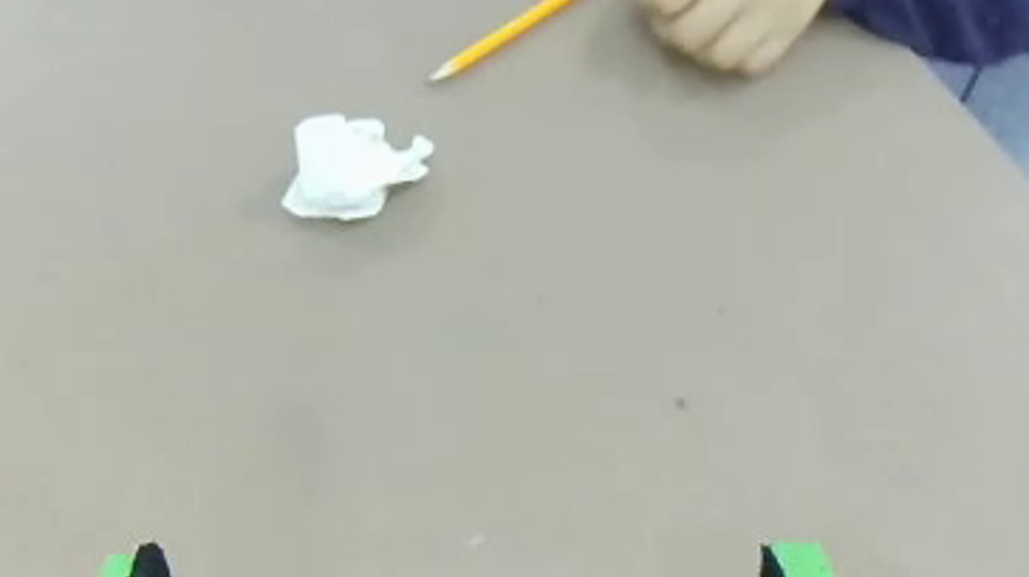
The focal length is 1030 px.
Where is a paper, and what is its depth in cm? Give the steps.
Pixel: (346, 176)
Endpoints: (297, 162), (420, 180)
Apparent size = sqrt((420 - 297)^2 + (180 - 162)^2) = 124 px
True size ≈ 6.0 cm
Distance = focal length * true size / apparent size = 1030 * 6.0 / 124 = 49.8 cm
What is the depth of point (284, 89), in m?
0.52
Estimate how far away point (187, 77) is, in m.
0.52
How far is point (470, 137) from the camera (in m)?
0.51
